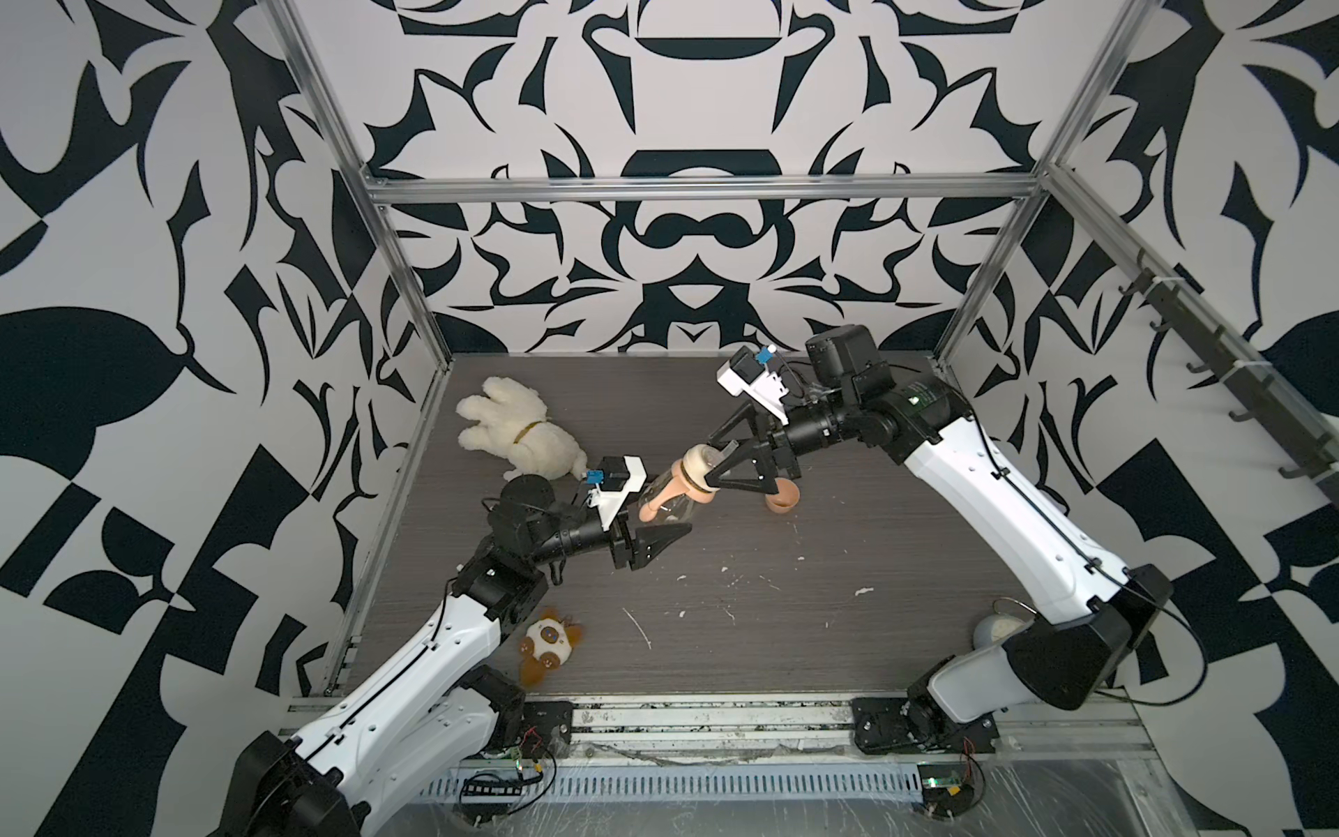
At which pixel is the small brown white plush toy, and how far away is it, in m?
(549, 643), 0.805 m
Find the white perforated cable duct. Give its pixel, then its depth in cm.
(736, 783), 71.9 cm
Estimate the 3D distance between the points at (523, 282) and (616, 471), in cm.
69.0
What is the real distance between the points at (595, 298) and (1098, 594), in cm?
96.4
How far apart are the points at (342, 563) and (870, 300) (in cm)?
115.4
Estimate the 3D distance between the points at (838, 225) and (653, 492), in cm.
67.0
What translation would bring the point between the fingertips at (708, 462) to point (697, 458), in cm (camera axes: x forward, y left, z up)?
-0.9, 1.3, 0.6
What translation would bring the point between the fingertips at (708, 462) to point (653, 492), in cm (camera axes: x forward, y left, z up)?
6.8, 6.8, -4.7
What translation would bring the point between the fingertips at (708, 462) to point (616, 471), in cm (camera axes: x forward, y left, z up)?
-5.7, 10.3, -0.4
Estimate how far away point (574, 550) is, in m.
0.624
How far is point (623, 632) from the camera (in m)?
0.852
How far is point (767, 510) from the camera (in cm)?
96.4
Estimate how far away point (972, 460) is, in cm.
47.3
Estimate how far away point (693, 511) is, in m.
0.654
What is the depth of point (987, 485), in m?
0.463
